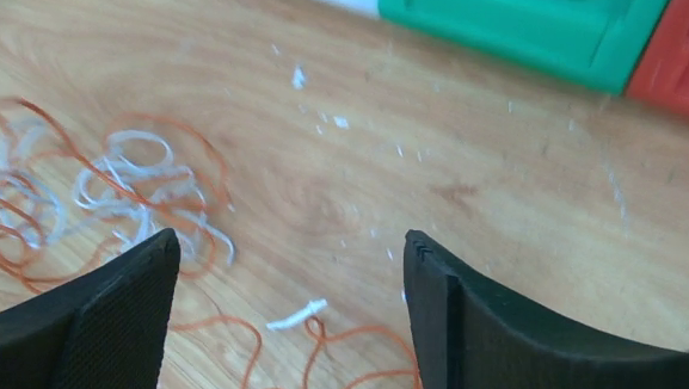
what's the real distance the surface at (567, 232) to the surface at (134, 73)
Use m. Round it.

0.29

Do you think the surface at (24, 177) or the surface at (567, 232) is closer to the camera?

surface at (567, 232)

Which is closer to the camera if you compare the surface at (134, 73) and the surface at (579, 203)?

surface at (579, 203)

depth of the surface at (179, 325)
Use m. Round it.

0.28

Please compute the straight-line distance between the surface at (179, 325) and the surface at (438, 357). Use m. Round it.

0.20

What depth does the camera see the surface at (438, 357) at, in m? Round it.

0.11

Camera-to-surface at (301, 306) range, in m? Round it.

0.26

